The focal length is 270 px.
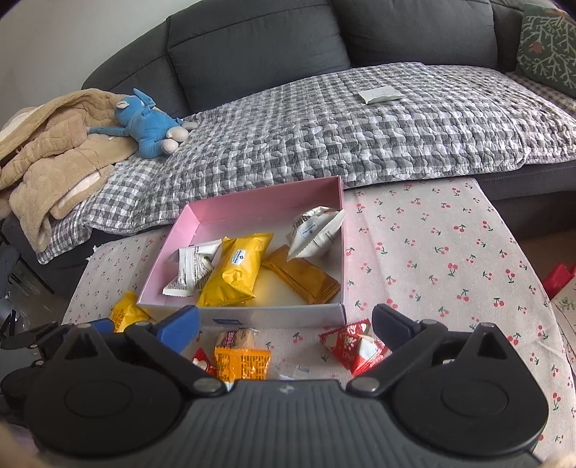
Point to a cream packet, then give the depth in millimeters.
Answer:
(317,232), 288 millimeters

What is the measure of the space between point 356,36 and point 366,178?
62.2 centimetres

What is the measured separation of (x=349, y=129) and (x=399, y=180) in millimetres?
115

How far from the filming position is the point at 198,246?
34.0 cm

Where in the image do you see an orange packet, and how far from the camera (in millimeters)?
(241,360), 220 millimeters

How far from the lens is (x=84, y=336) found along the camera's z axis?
0.223ft

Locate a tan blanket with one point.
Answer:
[47,148]

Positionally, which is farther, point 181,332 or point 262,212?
point 262,212

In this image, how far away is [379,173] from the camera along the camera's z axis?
1.188ft

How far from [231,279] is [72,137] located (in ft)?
2.77

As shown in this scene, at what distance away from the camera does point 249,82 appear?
72.4 cm

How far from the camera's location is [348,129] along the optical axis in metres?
0.39

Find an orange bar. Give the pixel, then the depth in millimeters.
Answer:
(302, 279), 294 millimeters

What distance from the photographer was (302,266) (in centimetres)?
30.4

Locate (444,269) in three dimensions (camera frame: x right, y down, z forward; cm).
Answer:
(17.8, 2.8, 26.3)

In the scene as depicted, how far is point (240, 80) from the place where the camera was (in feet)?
2.38

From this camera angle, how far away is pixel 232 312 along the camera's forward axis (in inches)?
10.23

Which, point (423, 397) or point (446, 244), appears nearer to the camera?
point (423, 397)

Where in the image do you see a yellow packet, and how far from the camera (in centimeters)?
[236,270], 29.2 centimeters

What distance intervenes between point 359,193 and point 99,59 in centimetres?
133.2

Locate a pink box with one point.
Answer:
(252, 205)

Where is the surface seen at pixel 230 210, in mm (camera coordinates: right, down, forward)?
(-89, -55, 423)

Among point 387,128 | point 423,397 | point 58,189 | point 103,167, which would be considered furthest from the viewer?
point 103,167
